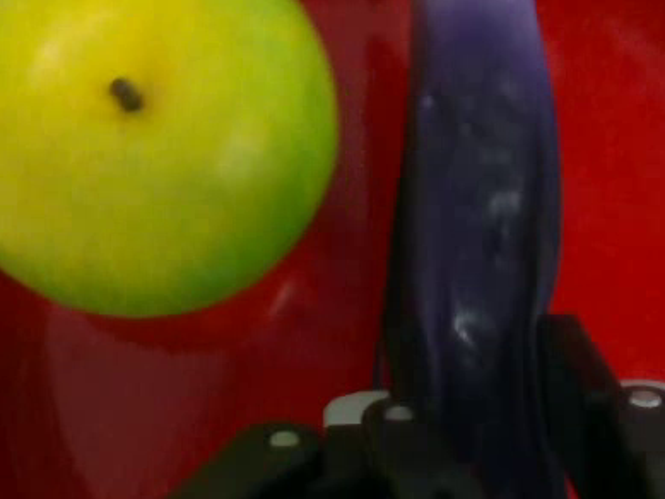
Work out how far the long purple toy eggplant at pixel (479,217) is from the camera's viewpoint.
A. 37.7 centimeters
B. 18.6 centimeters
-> B
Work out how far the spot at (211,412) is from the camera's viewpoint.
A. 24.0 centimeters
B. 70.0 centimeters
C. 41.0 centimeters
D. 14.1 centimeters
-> A
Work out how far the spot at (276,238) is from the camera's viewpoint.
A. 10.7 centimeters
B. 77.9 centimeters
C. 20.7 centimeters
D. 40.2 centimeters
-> C
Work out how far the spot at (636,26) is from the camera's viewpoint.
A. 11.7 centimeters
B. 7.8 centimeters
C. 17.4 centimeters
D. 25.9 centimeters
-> D
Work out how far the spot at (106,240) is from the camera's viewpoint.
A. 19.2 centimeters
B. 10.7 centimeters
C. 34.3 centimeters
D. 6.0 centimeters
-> A
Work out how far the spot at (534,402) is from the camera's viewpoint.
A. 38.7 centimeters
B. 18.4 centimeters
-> B
